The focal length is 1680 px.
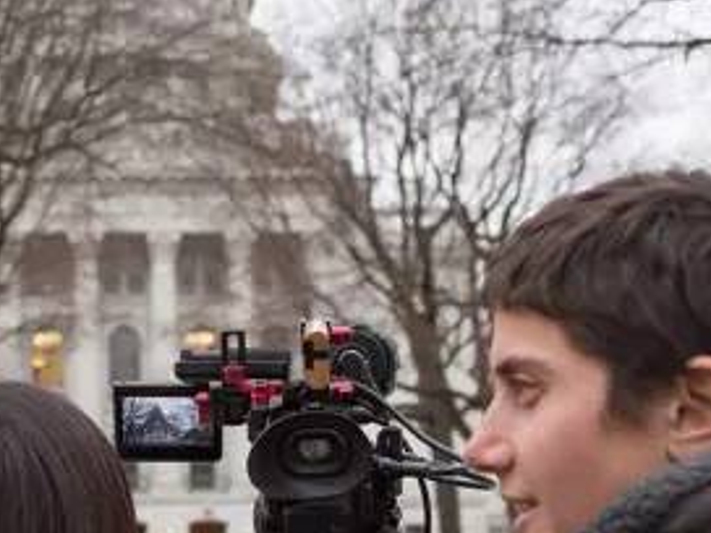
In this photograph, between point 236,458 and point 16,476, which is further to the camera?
point 236,458

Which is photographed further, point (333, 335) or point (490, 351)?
point (333, 335)

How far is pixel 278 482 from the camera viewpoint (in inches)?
106

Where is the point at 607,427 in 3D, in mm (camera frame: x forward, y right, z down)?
(1784, 261, 168)

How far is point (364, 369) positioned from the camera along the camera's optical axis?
300cm

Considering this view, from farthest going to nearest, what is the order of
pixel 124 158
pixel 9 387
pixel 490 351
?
pixel 124 158 → pixel 9 387 → pixel 490 351

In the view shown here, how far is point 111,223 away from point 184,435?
147 feet

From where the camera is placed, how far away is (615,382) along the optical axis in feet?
5.85

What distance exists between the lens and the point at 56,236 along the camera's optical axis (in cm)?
3269

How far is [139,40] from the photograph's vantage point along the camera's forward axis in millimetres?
16351

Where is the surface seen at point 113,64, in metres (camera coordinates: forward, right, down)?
(15.75, -2.28, -1.92)

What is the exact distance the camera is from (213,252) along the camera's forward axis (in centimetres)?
5543

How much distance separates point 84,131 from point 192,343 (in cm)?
1381

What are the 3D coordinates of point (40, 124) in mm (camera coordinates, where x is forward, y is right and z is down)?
(14252, -2698, -1228)

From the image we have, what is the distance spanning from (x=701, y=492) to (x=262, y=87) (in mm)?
19829

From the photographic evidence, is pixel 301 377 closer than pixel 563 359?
No

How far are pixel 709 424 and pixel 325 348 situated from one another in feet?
3.48

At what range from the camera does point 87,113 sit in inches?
607

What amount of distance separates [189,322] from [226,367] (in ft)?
144

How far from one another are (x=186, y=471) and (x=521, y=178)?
3575cm

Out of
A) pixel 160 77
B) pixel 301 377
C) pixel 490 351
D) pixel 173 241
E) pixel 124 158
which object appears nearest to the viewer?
pixel 490 351

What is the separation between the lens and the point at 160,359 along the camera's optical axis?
55111 millimetres

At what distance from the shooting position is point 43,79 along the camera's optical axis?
640 inches
